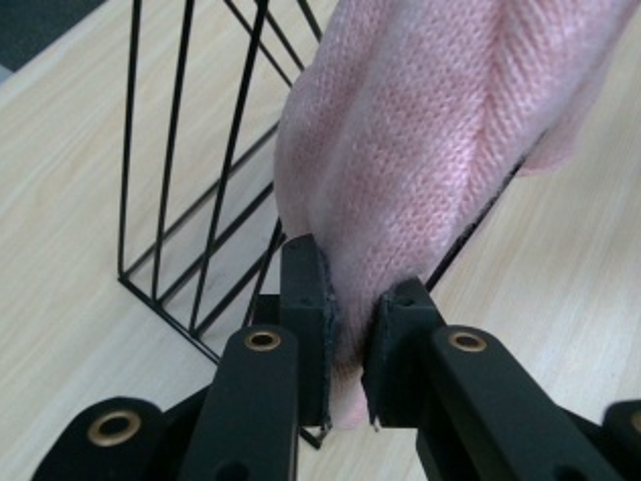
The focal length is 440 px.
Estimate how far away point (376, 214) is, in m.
0.087
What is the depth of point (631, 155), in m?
0.327
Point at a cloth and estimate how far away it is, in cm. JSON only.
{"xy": [426, 132], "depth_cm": 9.8}
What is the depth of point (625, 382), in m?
0.257
